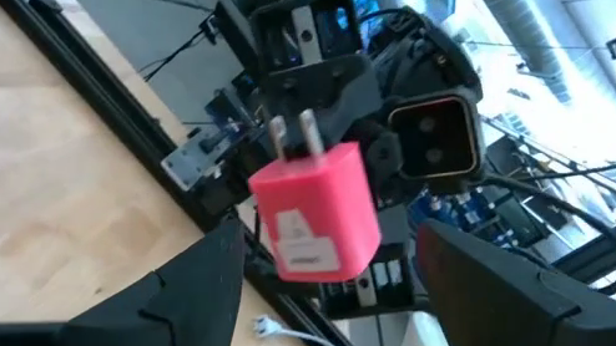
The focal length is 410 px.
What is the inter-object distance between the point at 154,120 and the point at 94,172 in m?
0.160

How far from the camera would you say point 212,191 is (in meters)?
0.522

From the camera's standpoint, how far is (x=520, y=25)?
394.3 cm

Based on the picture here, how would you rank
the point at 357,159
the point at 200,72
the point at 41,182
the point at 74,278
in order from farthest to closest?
the point at 200,72
the point at 41,182
the point at 74,278
the point at 357,159

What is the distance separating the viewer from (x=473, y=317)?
8.1 centimetres

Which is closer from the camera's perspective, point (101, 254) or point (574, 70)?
point (101, 254)

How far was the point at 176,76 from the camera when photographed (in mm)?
2977

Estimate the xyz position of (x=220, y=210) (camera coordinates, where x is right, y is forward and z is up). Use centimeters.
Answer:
(-11.6, 52.8, -5.0)

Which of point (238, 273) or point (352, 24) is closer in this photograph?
point (238, 273)

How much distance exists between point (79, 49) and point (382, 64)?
1.378 feet

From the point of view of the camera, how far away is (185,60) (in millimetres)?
3309

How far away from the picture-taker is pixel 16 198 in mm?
320

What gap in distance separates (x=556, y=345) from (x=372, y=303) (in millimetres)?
180

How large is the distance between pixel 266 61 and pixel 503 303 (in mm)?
181

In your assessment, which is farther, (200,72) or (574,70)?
(574,70)

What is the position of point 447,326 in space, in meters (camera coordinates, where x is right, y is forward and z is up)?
(0.031, 0.093, -0.035)

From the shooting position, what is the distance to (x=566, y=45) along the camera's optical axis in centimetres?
385.7

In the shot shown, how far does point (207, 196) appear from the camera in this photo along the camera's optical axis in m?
0.522

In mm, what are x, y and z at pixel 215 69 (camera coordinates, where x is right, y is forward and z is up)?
(-882, 3766, 987)

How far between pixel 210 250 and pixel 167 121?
1.898ft

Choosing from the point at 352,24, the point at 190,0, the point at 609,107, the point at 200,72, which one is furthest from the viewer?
the point at 190,0

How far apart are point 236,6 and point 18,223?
79.2cm

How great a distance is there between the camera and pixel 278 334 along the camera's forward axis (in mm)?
512
